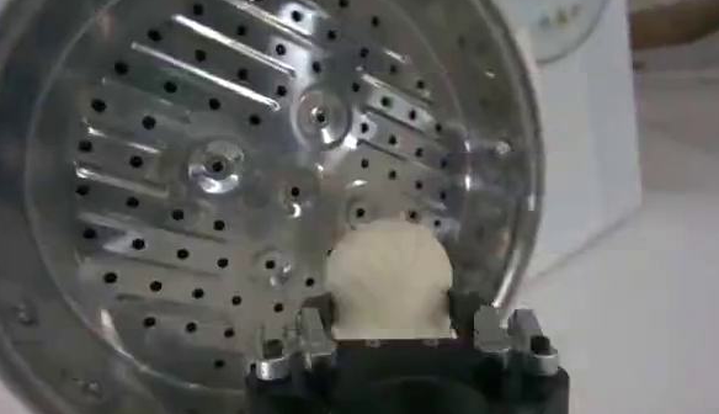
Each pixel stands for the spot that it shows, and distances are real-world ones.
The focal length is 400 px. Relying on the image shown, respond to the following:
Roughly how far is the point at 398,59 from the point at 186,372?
0.251 m

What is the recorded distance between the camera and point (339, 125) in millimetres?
273

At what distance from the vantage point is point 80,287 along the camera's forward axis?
0.223 metres

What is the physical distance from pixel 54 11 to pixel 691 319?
609 mm

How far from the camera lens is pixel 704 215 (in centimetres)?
60.5

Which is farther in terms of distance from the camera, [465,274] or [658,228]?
[658,228]

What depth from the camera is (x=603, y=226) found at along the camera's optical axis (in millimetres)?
639

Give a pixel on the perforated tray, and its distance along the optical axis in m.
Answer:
[224, 159], 0.245 m

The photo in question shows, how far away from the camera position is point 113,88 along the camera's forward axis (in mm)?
214

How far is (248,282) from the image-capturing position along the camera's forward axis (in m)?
0.267

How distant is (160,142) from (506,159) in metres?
0.220

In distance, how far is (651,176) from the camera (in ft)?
2.521

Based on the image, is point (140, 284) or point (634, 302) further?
point (634, 302)

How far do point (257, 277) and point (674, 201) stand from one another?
728 millimetres

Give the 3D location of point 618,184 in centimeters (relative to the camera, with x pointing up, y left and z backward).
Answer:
(3.7, -42.3, -63.5)

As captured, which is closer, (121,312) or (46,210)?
(46,210)

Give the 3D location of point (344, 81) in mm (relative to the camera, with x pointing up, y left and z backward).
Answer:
(83, 10, -268)

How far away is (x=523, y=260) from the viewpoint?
26.5cm
